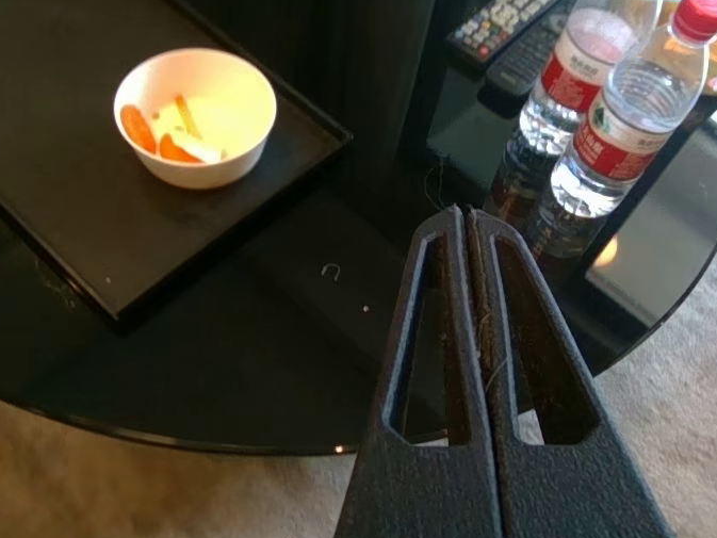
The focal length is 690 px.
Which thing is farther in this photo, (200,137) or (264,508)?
(264,508)

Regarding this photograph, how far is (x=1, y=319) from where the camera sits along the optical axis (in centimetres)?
47.8

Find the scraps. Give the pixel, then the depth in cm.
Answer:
(165,139), 56.9 cm

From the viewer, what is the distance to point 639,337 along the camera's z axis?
20.85 inches

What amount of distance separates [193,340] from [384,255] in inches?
6.19

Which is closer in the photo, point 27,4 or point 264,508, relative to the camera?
point 27,4

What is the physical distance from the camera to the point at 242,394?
469mm

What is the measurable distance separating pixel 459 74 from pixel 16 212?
1.331 feet

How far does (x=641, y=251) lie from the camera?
0.570 metres

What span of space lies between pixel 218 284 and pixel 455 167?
230mm

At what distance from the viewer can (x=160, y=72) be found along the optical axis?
0.564 meters

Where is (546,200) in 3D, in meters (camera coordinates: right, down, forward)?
(0.165, -0.060, 0.590)

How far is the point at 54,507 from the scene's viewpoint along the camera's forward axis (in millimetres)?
842

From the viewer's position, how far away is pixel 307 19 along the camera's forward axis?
67.4 centimetres

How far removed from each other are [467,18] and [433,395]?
423 millimetres

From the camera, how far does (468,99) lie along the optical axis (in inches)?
25.44

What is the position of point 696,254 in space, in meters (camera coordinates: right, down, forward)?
(0.296, -0.013, 0.577)
